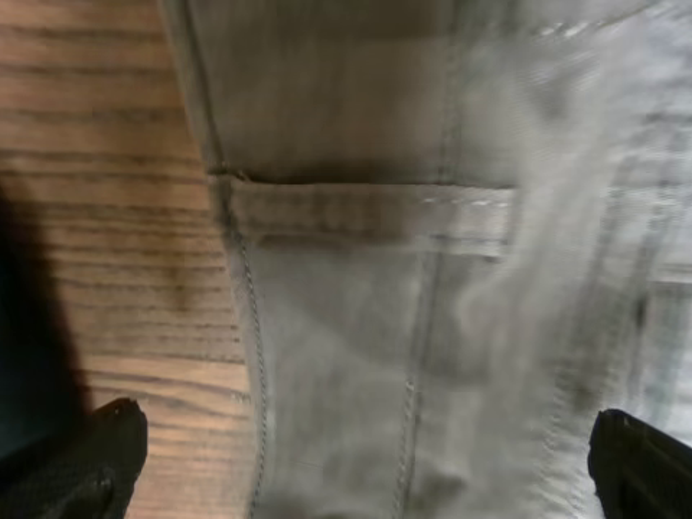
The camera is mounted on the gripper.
To grasp the welt pocket at x=437, y=218, the gripper must open about 0.5 inches.
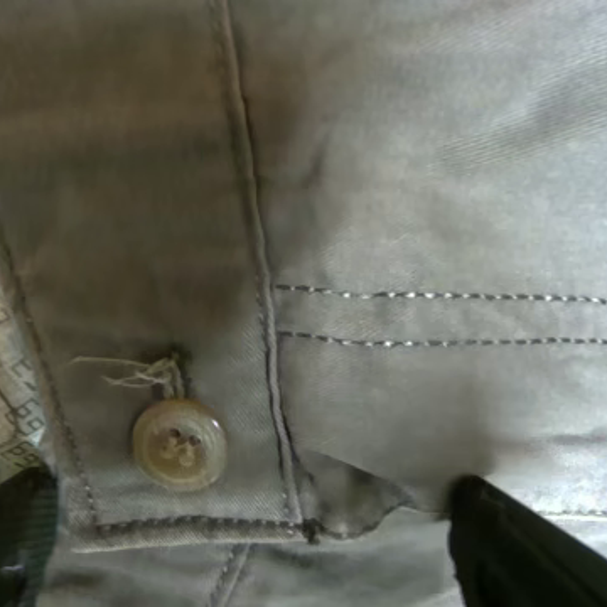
To grasp the button, the gripper must open about 0.6 inches.
